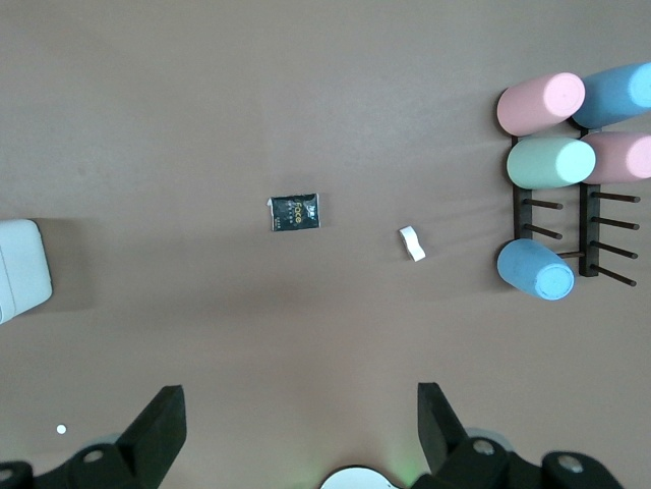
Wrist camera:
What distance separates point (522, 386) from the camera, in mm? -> 680 millimeters.
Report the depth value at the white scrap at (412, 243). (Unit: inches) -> 24.3 inches.
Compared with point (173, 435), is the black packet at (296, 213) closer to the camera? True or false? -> False.
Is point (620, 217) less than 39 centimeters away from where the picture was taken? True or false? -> False.
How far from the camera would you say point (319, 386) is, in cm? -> 69.0 centimeters.
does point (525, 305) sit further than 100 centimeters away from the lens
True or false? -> False.
